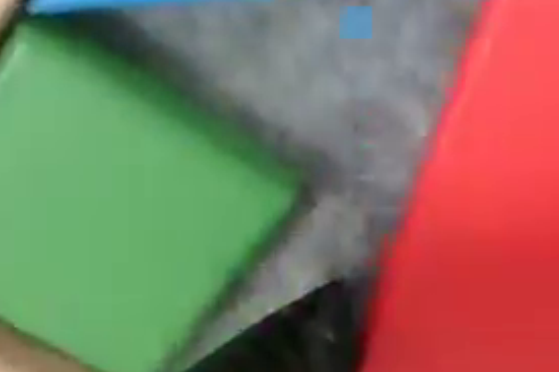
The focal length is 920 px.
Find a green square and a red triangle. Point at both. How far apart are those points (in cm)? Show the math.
Green square: pixel (86, 204), depth ≈ 10.8 cm
Red triangle: pixel (555, 310), depth ≈ 12.0 cm
Offset across the image ≈ 5.9 cm
Depth offset = 12.0 - 10.8 = 1.2 cm
Distance = sqrt(offset across the image^2 + depth offset^2) = sqrt(5.9^2 + 1.2^2) = 6.0 cm
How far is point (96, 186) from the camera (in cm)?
10.7
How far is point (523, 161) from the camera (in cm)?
11.2
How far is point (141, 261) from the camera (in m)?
0.112
